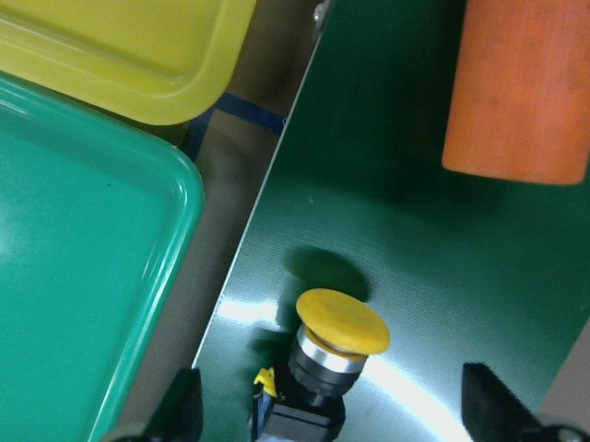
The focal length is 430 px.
Input: How long is the half-hidden yellow button?
Output: Roughly 3.9 centimetres
Input: camera to the half-hidden yellow button distance pls
Output: Roughly 16.1 centimetres
